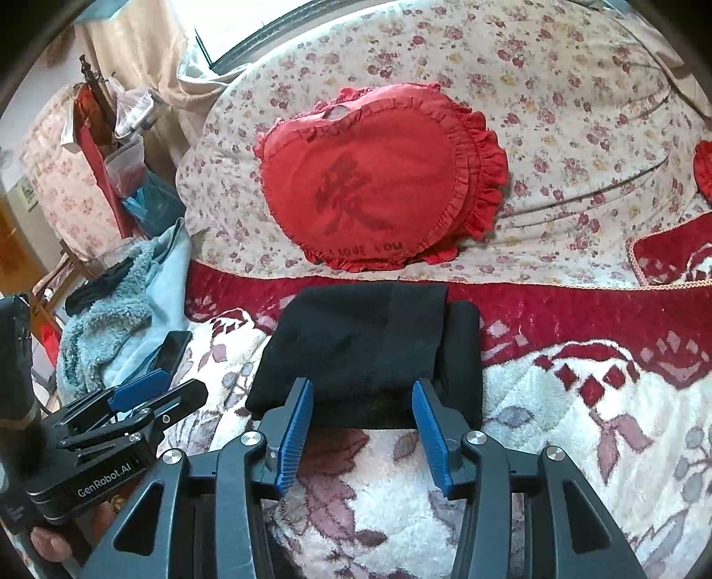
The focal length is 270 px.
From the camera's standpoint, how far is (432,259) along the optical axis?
1.464 ft

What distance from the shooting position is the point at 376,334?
250 mm

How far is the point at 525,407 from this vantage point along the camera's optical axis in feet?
0.631

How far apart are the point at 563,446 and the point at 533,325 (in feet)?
0.430

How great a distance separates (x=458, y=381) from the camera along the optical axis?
19.7cm

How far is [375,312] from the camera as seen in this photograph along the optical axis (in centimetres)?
26.3

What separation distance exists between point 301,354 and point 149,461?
176mm

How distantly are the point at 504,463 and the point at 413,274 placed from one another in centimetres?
38.4

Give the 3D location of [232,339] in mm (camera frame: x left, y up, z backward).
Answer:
(202, -37, -407)

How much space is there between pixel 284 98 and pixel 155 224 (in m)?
0.769

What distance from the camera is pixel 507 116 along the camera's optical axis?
13.53 inches

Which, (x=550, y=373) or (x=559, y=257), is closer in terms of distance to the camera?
(x=550, y=373)

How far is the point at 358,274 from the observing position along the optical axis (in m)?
0.478

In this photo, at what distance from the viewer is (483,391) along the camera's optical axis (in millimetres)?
220

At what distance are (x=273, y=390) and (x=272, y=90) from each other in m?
0.666

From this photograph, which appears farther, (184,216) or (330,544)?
(184,216)

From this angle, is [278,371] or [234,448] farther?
[278,371]

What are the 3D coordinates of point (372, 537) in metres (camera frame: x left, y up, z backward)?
(-0.012, -0.184, -0.175)

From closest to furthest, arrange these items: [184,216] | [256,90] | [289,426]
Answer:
[289,426]
[256,90]
[184,216]

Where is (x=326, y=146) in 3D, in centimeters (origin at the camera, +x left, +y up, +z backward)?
(4.8, 25.8, -35.9)

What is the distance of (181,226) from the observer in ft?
1.988

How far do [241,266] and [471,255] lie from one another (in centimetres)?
52.9

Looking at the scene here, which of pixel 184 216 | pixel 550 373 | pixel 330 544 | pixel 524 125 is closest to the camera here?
pixel 330 544
